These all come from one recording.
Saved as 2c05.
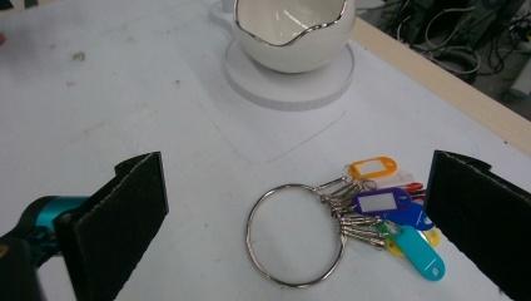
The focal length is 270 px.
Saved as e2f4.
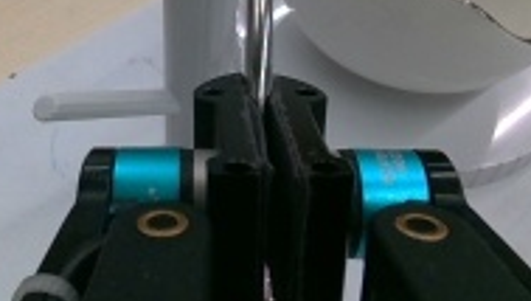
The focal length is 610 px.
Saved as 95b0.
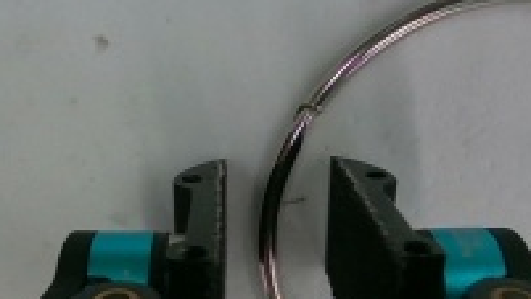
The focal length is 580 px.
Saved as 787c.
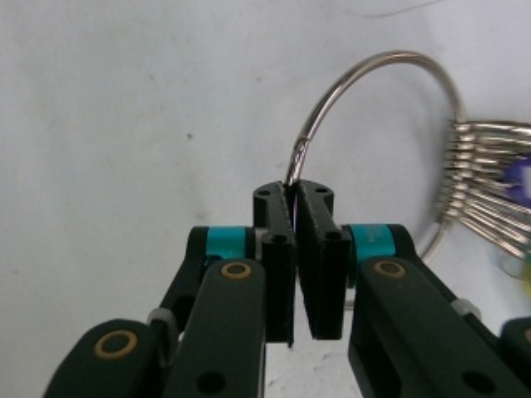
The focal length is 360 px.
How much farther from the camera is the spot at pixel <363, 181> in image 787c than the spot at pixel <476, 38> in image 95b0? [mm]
43 millimetres.

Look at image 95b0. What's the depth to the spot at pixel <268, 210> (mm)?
Approximately 105 millimetres.

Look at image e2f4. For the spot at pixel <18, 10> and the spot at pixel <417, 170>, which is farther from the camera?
The spot at pixel <18, 10>.

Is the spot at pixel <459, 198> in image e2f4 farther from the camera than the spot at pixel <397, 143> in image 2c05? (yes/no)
No.

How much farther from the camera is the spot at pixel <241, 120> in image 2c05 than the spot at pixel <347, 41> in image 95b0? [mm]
207 millimetres.

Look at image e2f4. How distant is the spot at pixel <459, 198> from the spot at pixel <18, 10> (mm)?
Approximately 317 millimetres.

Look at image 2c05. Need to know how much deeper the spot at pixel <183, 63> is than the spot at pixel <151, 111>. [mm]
Approximately 50 millimetres.

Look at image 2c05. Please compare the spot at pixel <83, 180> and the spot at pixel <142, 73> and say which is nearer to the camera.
The spot at pixel <83, 180>.

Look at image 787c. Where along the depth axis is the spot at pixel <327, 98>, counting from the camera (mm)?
Approximately 140 millimetres.

